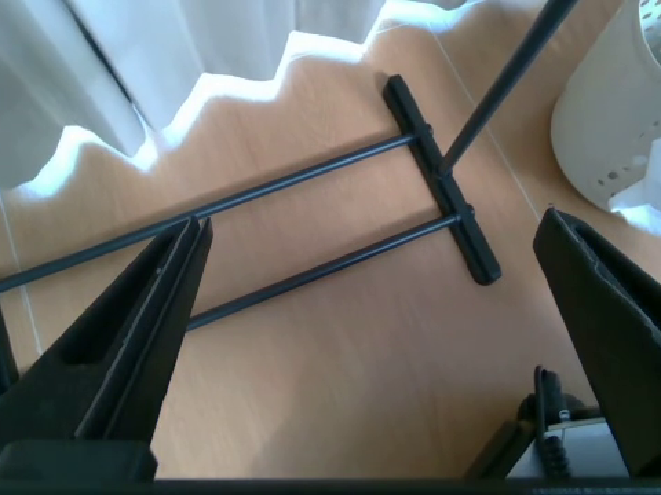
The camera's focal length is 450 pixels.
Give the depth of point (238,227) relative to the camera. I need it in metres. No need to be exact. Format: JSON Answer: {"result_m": 0.77}
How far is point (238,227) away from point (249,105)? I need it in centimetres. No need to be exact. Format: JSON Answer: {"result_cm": 24}
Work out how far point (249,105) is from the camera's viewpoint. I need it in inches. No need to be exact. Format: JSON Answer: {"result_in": 33}
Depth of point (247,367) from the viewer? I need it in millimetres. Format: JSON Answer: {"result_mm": 709}
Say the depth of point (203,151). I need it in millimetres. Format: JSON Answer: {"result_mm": 810}
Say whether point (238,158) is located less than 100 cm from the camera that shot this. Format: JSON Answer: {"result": true}
